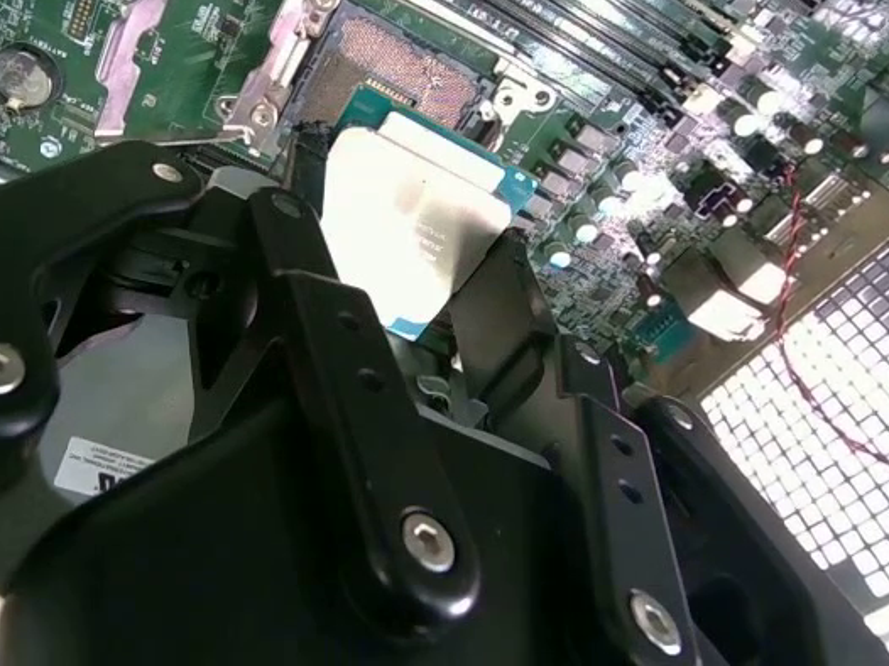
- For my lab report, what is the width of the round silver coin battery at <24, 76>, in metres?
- 0.022 m
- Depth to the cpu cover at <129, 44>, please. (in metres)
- 0.223 m
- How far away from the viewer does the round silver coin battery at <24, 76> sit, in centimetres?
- 22.6 cm
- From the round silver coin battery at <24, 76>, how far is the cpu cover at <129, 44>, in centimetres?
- 3.8 cm
